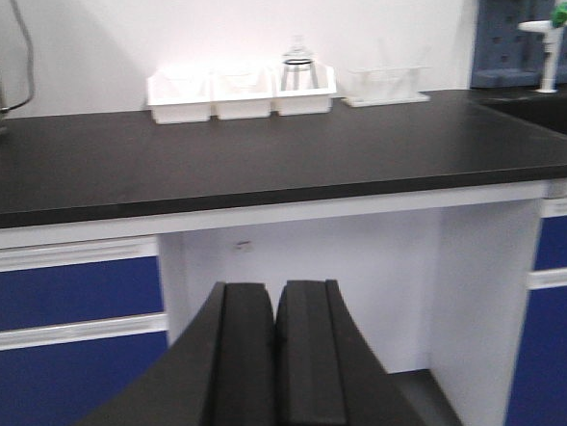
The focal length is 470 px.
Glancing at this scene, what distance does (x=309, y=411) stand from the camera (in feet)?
0.247

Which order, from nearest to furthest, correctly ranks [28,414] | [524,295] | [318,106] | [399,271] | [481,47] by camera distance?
[28,414] < [524,295] < [318,106] < [399,271] < [481,47]

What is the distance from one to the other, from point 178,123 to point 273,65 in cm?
36.2

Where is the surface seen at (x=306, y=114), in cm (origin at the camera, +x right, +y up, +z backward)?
(5.9, 25.2, -120.6)

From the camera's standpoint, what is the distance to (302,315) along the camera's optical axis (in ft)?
0.329

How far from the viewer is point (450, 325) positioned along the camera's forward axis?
49.58 inches

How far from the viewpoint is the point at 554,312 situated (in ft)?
3.184

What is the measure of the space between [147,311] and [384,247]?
0.666 m

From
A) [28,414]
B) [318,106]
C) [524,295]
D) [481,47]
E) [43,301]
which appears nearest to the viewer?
[43,301]

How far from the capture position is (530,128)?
1.013m

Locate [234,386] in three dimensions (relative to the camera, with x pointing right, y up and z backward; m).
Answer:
(-0.009, -0.030, -0.086)

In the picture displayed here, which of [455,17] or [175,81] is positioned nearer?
[175,81]

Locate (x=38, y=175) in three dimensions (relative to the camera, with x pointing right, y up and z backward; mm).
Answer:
(-435, 66, -845)

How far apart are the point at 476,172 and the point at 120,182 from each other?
59.4cm

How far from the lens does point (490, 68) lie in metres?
1.426

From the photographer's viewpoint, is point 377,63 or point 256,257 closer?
point 256,257

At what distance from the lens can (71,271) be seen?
30.72 inches

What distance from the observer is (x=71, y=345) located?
32.99 inches

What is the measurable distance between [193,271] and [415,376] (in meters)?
0.732

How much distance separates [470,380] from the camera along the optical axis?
1.193 metres

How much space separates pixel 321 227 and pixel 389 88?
17.09 inches

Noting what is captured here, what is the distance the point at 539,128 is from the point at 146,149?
0.820m
